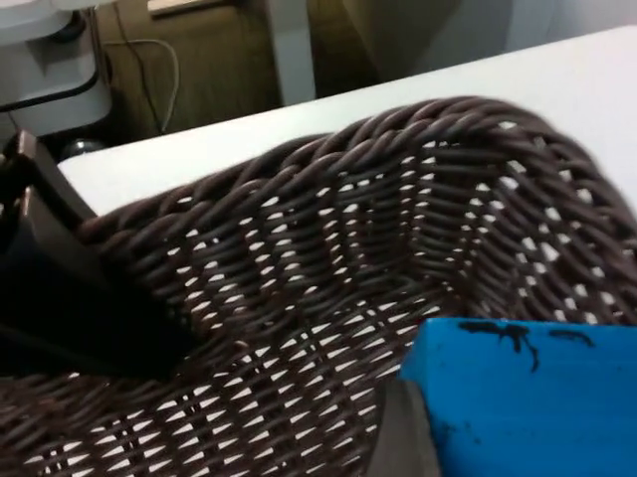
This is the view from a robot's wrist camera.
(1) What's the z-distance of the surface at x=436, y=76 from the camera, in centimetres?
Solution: roughly 64.4 centimetres
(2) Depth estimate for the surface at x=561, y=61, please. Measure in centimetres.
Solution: roughly 64.9 centimetres
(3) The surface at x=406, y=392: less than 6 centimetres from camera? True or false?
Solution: false
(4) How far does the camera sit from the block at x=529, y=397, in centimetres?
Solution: roughly 10.2 centimetres
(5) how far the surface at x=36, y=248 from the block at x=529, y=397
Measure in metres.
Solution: roughly 0.122 metres
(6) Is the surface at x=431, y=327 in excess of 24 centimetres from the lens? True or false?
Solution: false
